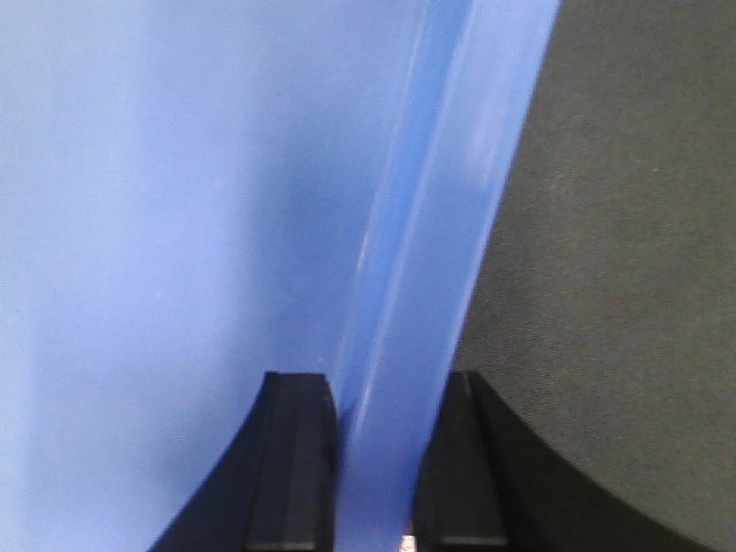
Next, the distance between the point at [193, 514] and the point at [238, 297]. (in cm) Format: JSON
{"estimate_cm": 9.2}

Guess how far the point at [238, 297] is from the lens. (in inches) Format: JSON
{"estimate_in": 6.3}

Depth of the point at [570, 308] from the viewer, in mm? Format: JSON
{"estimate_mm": 310}

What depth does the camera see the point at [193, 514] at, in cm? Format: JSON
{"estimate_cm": 7.2}

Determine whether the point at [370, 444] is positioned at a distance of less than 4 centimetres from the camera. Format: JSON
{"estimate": false}

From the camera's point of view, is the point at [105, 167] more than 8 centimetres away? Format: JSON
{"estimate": true}

